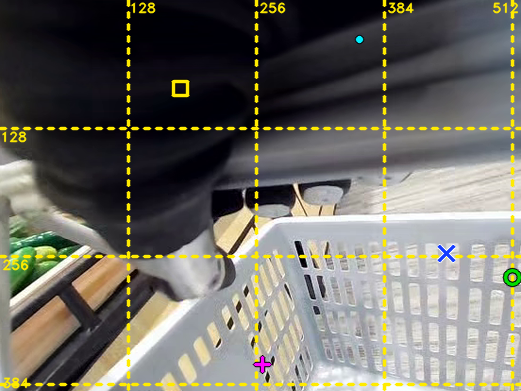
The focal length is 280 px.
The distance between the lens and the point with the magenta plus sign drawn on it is 26 cm.
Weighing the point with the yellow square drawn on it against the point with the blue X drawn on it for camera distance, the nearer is the point with the yellow square drawn on it.
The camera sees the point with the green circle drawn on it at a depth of 21 cm.
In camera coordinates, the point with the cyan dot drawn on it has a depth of 5 cm.
